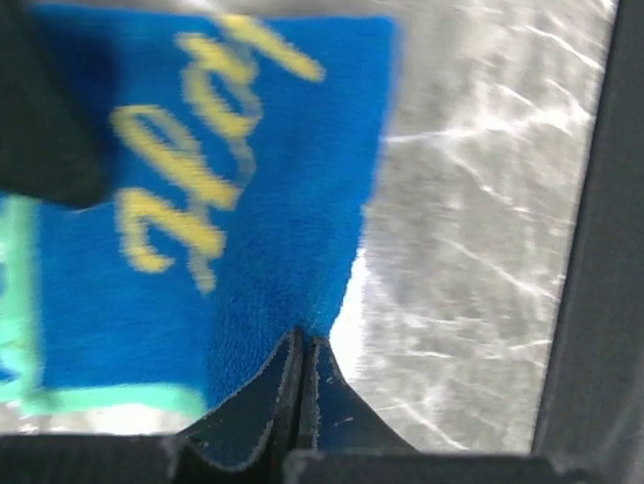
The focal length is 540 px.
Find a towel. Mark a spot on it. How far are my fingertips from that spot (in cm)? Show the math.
Where the fingertips would meet: pixel (309, 348), depth: about 14.9 cm
Towel: pixel (154, 297), depth: about 18.1 cm
Forward = object depth - fingertip depth = 18.1 - 14.9 = 3.2 cm
Right of the fingertips: about -5.3 cm
Down from the fingertips: about -1.3 cm
Total distance = sqrt(forward^2 + right^2 + down^2) = sqrt(3.2^2 + (-5.3)^2 + (-1.3)^2) = 6.3 cm
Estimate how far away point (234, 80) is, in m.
0.174
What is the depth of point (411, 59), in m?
0.190
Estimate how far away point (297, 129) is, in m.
0.181
